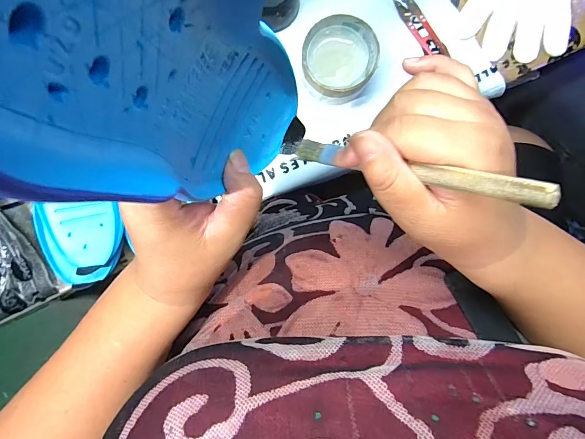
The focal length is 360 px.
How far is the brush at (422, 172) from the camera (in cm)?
20.7
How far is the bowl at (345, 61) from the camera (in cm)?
40.8
